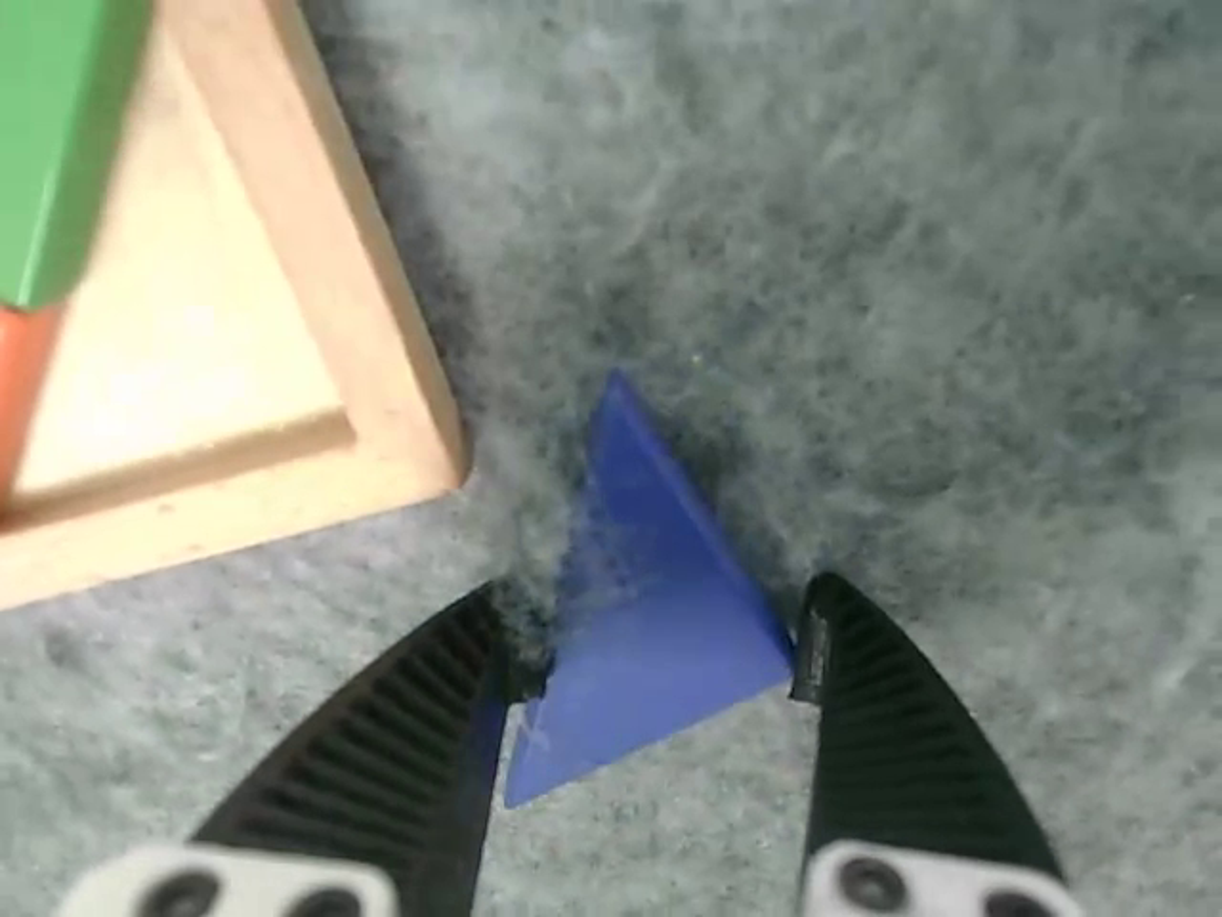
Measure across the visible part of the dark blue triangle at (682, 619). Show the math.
True span ≈ 3.1 cm
Edges: (565, 590), (791, 646)
Span in pixels = √((791 − 565)² + (646 − 590)²) = 233 px
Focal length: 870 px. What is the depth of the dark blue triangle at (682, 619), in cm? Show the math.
Distance = focal length × true span ÷ span in pixels = 870 × 3.1 ÷ 233 = 11.6 cm
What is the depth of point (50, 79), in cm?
8.3
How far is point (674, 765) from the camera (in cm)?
13.2
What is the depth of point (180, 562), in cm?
10.9
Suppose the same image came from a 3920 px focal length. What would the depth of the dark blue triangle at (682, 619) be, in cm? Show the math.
Distance = focal length × true span ÷ span in pixels = 3920 × 3.1 ÷ 233 = 52.2 cm
